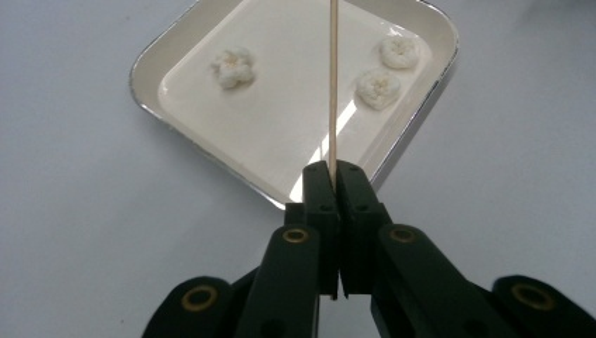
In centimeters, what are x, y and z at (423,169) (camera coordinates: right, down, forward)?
(6.8, 0.0, 16.4)

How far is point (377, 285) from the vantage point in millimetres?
72

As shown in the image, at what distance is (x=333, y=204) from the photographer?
3.14 inches

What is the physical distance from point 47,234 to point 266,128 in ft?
0.424

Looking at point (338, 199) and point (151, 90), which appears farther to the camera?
point (151, 90)

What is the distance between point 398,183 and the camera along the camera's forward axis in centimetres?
16.2

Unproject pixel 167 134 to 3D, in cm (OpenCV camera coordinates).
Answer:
(-7.6, -2.0, 17.9)

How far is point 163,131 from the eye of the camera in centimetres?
17.9

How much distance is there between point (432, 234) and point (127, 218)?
15.8cm

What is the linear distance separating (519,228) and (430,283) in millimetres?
129

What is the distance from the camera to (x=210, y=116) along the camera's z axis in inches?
7.06

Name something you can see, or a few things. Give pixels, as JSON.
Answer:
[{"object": "thin wooden skewer", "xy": [333, 85]}]

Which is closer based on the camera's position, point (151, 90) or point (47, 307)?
point (47, 307)

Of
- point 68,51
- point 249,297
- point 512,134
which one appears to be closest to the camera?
point 249,297

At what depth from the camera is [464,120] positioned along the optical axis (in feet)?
0.570

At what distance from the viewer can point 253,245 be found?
153 millimetres

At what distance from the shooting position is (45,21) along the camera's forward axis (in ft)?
0.709

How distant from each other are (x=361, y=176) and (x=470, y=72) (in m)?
0.141
